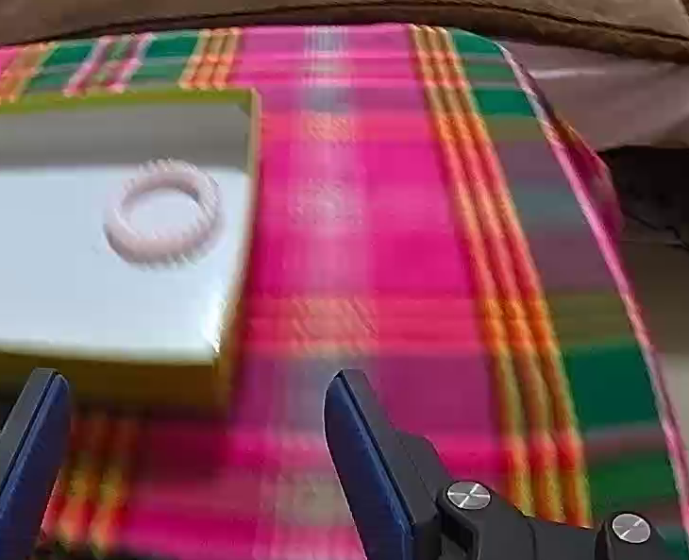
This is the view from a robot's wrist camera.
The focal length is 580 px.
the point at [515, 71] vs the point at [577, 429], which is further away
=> The point at [515, 71].
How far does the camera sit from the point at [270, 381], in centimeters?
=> 19.3 cm.
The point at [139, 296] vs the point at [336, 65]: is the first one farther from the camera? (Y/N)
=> N.
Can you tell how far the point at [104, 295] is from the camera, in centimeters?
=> 21.1 cm.
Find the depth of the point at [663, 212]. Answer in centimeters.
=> 103.2 cm.
